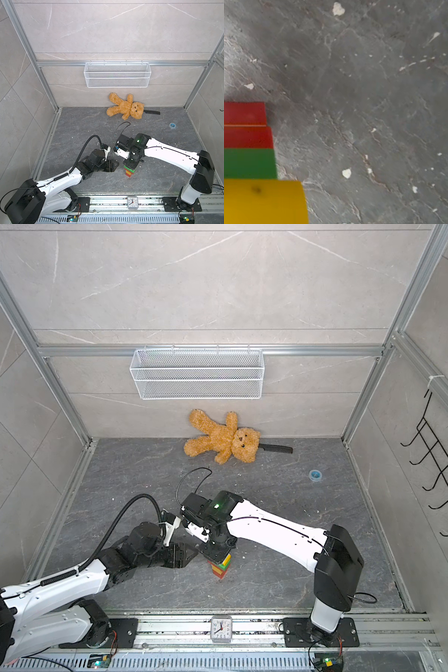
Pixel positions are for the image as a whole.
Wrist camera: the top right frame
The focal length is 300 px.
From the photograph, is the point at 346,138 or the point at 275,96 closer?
the point at 275,96

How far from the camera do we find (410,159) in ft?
0.804

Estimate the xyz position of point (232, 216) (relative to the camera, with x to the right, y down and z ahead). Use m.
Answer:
(-0.028, 0.027, 0.077)

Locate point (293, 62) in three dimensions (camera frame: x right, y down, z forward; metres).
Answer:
(-0.029, -0.031, 0.195)

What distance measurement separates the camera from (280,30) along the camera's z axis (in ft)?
0.608

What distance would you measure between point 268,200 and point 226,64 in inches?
4.92

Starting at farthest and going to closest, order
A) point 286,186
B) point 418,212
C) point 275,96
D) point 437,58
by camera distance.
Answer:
point 418,212 > point 437,58 > point 275,96 > point 286,186

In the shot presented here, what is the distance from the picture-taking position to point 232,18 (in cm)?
17.5

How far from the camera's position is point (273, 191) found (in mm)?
85

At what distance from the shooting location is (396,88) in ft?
0.724

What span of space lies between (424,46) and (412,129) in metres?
0.055

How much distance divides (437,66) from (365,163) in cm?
7.9

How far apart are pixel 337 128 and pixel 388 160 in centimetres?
4.8

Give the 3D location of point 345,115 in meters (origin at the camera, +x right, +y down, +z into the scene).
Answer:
(0.004, 0.003, 0.219)

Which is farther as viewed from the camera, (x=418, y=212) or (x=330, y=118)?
(x=418, y=212)

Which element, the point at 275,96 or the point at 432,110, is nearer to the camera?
the point at 275,96

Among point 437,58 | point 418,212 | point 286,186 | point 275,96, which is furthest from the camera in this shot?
point 418,212

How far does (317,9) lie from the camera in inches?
7.38

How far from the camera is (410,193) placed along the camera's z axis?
0.257m

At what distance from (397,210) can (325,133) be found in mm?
90

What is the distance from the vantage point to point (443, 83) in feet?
0.749

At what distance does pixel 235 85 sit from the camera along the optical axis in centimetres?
19.0

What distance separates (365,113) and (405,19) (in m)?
0.062
